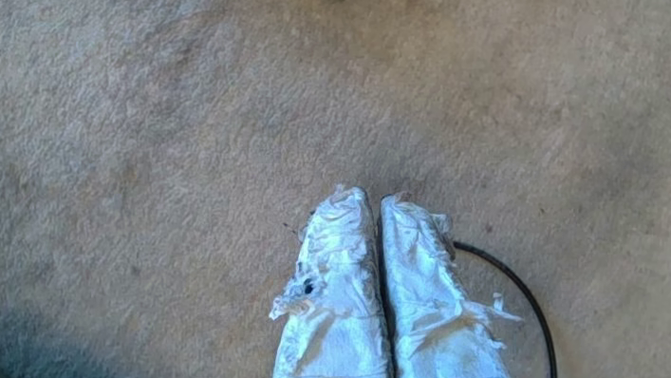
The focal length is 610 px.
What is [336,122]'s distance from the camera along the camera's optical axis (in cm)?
50.4

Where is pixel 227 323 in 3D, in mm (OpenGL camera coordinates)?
(-94, -115, -511)

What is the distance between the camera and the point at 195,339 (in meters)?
0.511

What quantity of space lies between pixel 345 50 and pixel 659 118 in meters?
0.262

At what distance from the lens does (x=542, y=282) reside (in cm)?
51.5

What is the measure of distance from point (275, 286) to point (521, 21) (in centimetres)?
29.3

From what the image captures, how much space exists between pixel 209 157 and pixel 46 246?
158 millimetres

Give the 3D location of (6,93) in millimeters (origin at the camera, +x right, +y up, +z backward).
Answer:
(-269, 77, -496)

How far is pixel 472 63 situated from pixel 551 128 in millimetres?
85

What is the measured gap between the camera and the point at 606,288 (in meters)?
0.517

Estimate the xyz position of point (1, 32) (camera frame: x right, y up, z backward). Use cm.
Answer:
(-26.9, 12.5, -49.4)

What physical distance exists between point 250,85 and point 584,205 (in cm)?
29.3

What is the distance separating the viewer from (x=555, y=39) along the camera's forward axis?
0.504m

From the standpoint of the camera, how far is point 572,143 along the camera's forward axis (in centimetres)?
50.8

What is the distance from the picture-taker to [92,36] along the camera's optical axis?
49.6 centimetres

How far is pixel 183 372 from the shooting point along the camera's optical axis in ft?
1.683

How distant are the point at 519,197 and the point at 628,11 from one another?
16.9cm

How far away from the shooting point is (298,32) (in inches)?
19.65
